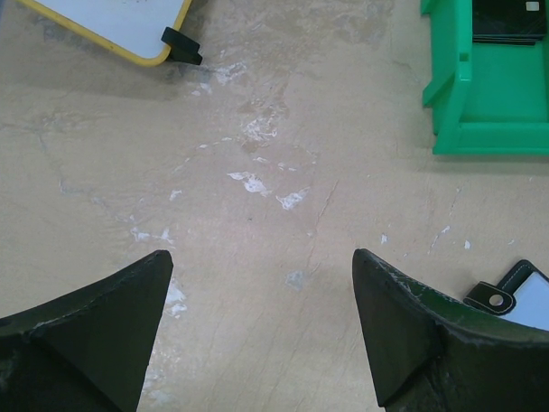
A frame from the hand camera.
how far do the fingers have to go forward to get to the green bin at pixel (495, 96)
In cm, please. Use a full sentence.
The approach-axis offset between the TCP and the green bin at pixel (495, 96) is 19.7cm.

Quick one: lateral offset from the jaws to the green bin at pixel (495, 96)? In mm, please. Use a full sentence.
With respect to the gripper tips, the lateral displacement of the green bin at pixel (495, 96) is 204mm to the right.

